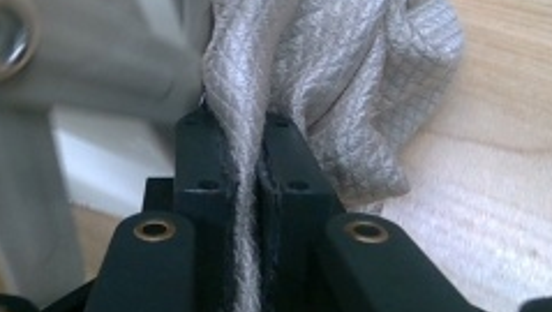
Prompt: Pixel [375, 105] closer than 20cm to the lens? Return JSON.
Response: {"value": true}

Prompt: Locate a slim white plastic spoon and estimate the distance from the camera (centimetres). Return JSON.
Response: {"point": null, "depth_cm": null}

